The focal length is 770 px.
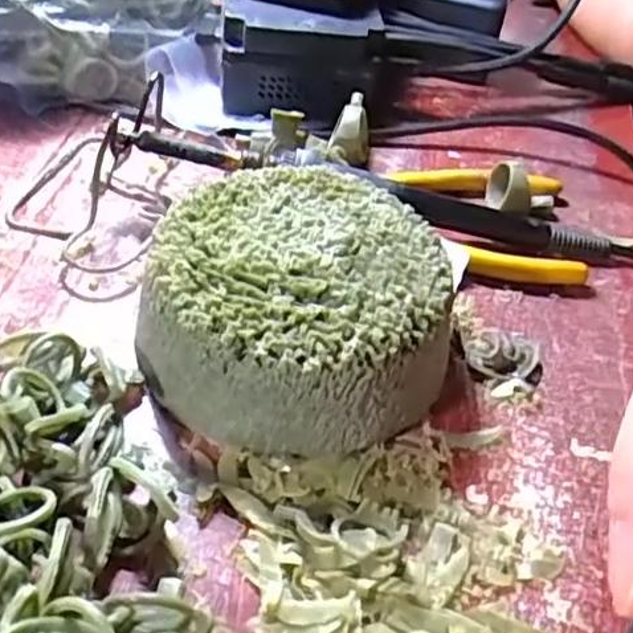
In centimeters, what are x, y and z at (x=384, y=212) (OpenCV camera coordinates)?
(2.5, -3.8, 27.8)

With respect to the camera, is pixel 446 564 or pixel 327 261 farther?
pixel 327 261

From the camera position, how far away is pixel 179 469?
24.0cm

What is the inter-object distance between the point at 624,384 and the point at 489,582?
101 mm

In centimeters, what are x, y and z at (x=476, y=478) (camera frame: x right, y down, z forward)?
(5.1, 5.2, 25.2)

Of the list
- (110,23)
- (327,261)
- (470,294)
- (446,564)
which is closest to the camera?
(446,564)

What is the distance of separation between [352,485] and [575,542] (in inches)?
2.71

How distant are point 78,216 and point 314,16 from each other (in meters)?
0.150

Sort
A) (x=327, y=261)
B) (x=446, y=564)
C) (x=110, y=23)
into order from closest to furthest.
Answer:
(x=446, y=564) < (x=327, y=261) < (x=110, y=23)

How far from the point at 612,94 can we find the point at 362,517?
321 mm

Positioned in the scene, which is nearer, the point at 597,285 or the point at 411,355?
the point at 411,355

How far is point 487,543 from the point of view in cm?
23.4

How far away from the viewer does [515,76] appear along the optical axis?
43.6 centimetres

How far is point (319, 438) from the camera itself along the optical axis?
0.243 meters

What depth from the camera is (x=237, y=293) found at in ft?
0.786

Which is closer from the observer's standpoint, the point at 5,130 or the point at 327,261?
the point at 327,261

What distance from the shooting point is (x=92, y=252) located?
30.9 centimetres

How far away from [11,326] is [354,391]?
130 millimetres

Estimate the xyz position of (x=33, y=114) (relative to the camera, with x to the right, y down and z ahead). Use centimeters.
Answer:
(-14.1, -10.0, 37.0)

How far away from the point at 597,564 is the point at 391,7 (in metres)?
0.288

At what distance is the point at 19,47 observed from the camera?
34.4 cm

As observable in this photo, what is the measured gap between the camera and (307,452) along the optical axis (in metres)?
0.246

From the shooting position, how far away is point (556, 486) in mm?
254
